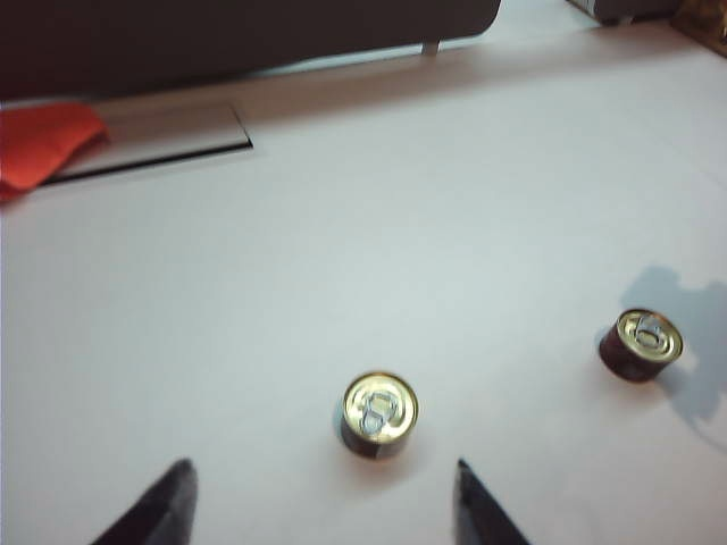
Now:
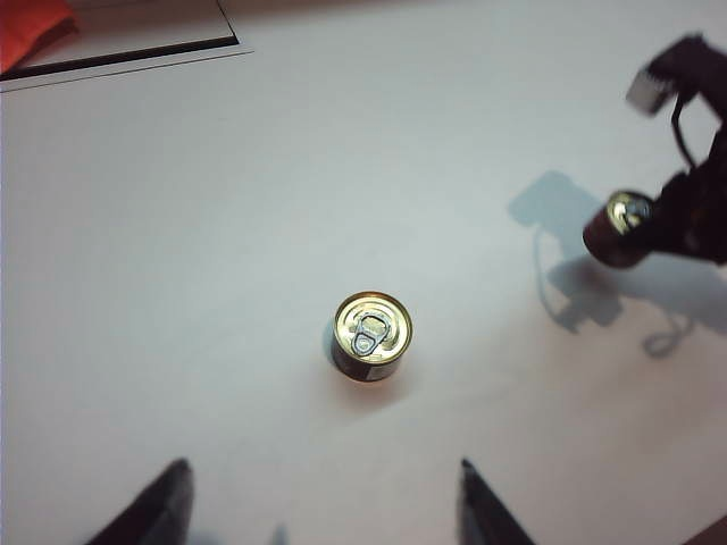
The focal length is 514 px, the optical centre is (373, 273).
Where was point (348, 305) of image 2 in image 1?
[356, 385]
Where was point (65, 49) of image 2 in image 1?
[97, 157]
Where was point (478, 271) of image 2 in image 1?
[479, 349]
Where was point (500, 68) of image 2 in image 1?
[491, 159]
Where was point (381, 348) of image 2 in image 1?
[388, 427]
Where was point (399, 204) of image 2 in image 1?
[401, 287]
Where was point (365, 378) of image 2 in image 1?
[373, 458]
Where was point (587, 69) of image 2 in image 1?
[572, 157]
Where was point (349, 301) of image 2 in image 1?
[357, 381]
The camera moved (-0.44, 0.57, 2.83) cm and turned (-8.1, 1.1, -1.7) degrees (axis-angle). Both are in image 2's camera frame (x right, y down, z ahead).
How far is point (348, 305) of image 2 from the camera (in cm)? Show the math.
In image 1: (356, 385)
Lens distortion: small
With the camera's turn undone = (356, 385) rotated by (8.1, -1.1, 1.7) degrees = (344, 310)
Disparity in y = 310 - 305 = 5 px, too small to triangulate
Estimated depth ≈ 33.6 cm
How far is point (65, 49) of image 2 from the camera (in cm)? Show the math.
In image 1: (97, 157)
Lens distortion: small
With the camera's turn undone = (97, 157) rotated by (8.1, -1.1, 1.7) degrees = (76, 67)
Disparity in y = 67 - 49 = 18 px
Pixels from centre = 67 - 273 = -206 px
Depth = (focal length * move down - pixels from centre * move ahead) / disparity = (514 * 0.57 - (-206) * 2.83) / 18 = (292.98 - (-582.98)) / 18 = 875.96 / 18 = 48.7 cm
